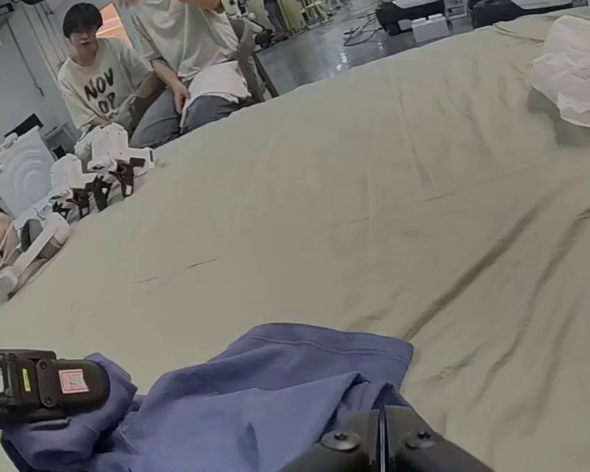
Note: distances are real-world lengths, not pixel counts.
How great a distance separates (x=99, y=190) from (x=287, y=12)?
622.6 centimetres

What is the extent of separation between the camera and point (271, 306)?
38.2 cm

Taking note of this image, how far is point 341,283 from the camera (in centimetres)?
36.3

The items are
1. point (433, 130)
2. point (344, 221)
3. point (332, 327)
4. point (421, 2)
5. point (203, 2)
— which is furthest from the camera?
point (421, 2)

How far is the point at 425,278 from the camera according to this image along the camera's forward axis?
320mm

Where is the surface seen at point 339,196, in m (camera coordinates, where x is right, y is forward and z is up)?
(0.054, 0.489, 0.049)

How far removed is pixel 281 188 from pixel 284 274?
0.201 m

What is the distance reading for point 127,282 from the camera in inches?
22.45

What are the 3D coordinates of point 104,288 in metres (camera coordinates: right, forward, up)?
(-0.305, 0.595, -0.080)

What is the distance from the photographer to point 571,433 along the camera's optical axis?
0.168 metres

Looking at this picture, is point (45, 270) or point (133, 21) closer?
point (45, 270)

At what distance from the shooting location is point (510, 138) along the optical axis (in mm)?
429

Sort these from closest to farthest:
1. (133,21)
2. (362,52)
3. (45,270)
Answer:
(45,270)
(133,21)
(362,52)

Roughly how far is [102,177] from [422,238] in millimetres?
944

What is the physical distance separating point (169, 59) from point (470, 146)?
150.4 centimetres

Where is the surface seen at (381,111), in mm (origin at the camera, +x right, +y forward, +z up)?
(146, 668, 220)

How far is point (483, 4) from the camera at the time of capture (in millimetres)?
2059

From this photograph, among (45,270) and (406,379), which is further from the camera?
(45,270)

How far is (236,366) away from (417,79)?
665 mm

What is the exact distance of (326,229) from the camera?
445 mm

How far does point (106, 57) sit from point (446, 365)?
2263mm

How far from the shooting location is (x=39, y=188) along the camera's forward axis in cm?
255.4

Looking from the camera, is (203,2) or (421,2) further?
(421,2)
